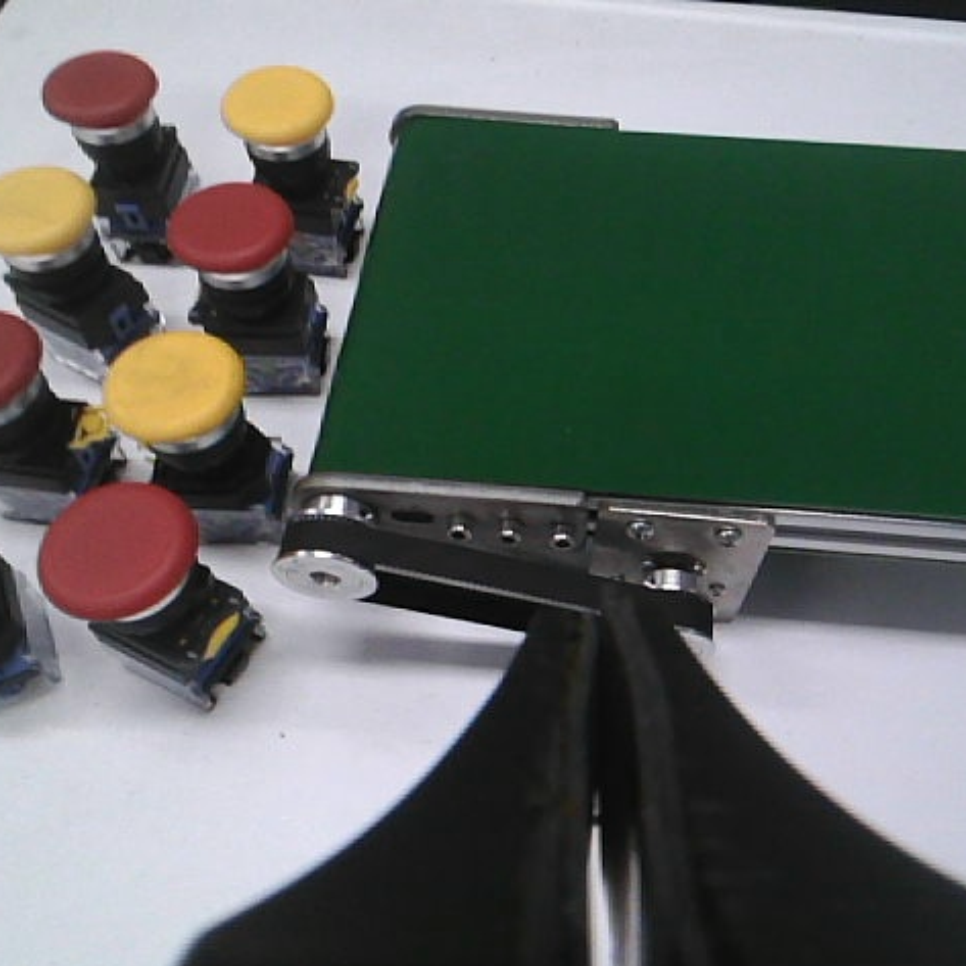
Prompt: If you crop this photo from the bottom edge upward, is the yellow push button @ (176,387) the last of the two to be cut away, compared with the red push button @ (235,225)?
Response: No.

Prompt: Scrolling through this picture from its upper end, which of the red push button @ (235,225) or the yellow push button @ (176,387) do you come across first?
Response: The red push button.

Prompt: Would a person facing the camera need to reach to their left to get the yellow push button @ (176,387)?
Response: No.

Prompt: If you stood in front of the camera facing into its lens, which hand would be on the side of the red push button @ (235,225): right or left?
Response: Right.

